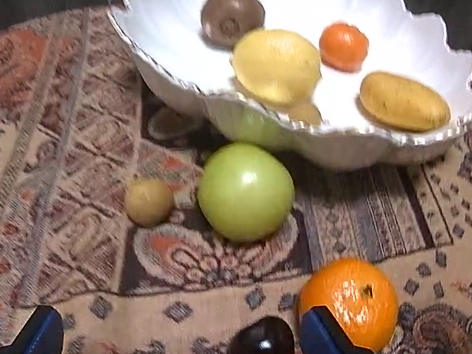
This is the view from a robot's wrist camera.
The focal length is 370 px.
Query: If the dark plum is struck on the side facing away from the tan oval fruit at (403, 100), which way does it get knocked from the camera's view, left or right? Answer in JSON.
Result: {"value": "right"}
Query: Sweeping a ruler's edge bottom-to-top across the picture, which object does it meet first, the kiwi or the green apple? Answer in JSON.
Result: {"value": "the green apple"}
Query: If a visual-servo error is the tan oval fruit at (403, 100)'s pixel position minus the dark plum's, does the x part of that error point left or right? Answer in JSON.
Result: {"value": "right"}
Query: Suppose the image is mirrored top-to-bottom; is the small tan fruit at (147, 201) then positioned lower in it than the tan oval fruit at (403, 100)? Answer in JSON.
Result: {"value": "no"}
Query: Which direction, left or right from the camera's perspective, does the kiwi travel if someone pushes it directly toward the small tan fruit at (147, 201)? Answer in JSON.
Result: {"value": "left"}
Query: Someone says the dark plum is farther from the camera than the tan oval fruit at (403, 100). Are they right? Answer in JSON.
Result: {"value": "no"}
